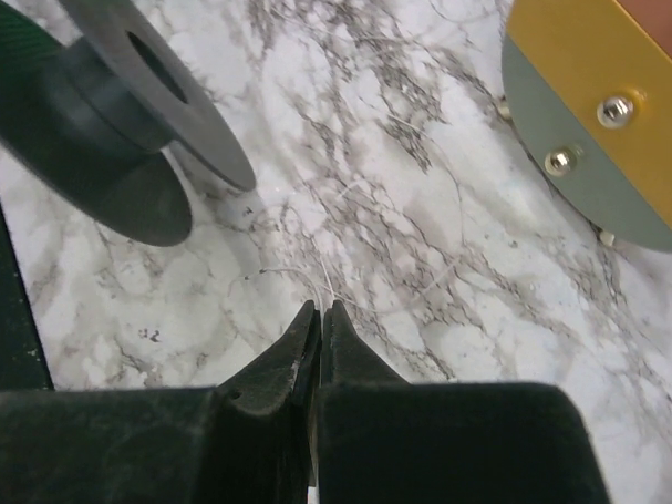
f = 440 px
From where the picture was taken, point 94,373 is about 37.4 cm away.
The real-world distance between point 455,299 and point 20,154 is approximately 32.2 cm.
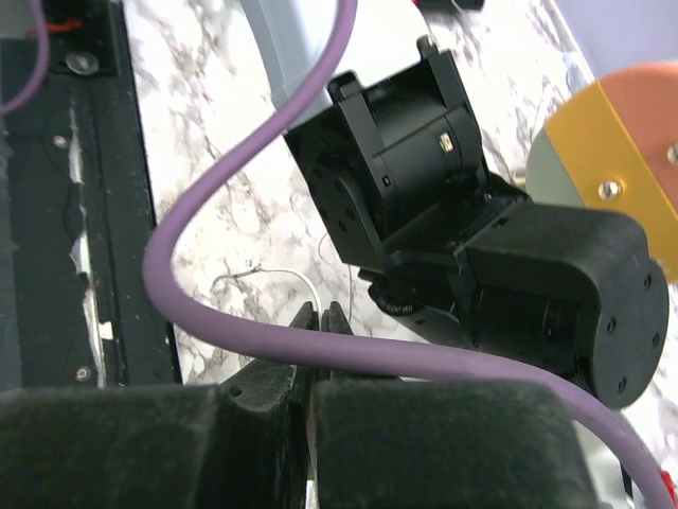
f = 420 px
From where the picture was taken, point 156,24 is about 51.1 cm away.
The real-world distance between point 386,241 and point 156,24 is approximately 50.0 cm.
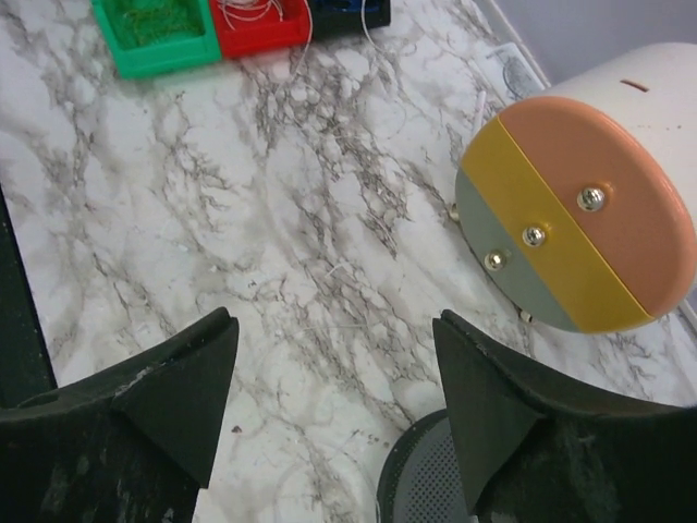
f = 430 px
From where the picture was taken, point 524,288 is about 46.6 cm away.
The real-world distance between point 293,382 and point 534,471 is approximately 40.4 cm.
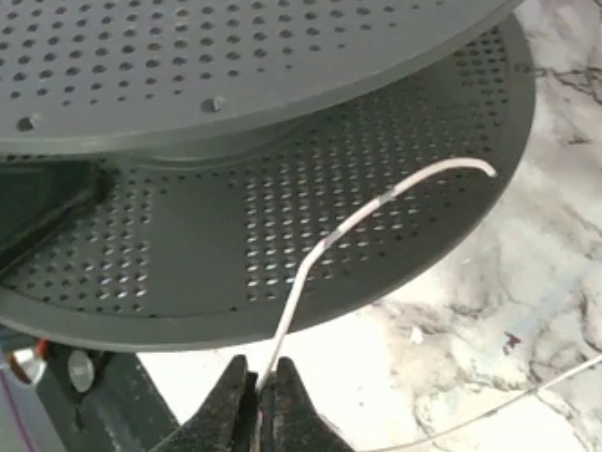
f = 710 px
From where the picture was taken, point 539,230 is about 28.4 cm away.
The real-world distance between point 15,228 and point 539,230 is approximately 19.8 cm.
